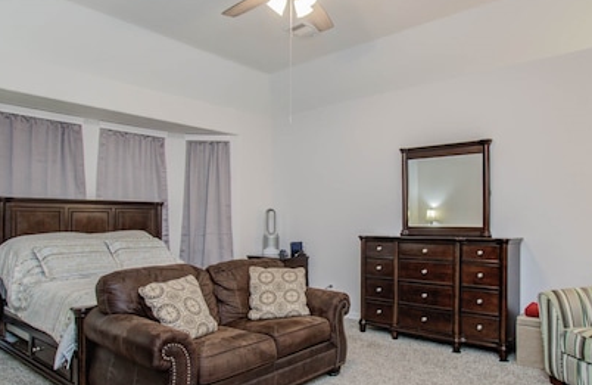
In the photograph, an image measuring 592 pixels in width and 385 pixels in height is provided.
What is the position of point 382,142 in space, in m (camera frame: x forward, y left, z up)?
(4.96, -1.04, 0.59)

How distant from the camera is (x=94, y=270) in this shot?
13.4 feet

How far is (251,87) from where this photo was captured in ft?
18.4

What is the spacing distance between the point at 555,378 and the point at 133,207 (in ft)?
14.9

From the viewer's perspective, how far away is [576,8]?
3166 millimetres

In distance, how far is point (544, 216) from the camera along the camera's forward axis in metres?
3.64

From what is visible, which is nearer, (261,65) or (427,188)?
(427,188)

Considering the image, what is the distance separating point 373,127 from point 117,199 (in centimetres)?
307

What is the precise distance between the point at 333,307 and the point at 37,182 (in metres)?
3.31

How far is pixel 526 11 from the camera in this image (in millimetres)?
3378

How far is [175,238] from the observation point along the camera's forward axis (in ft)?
18.5

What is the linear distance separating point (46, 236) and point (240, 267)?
1.93 metres

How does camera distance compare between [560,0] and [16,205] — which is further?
[16,205]

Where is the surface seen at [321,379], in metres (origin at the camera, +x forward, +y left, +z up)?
(3.19, -0.21, -1.44)

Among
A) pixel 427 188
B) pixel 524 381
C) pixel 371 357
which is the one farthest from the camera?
pixel 427 188

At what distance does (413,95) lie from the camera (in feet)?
15.4

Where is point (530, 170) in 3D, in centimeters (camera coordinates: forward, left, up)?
(375, -222, 21)

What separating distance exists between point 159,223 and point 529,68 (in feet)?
14.4

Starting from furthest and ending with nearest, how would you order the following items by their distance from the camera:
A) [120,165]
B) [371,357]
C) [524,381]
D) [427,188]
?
[120,165] > [427,188] > [371,357] > [524,381]

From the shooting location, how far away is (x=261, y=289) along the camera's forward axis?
11.3ft

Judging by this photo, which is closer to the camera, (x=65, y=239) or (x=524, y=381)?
(x=524, y=381)

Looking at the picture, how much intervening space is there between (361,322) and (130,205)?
2926 millimetres

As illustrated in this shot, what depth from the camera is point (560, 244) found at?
3531mm
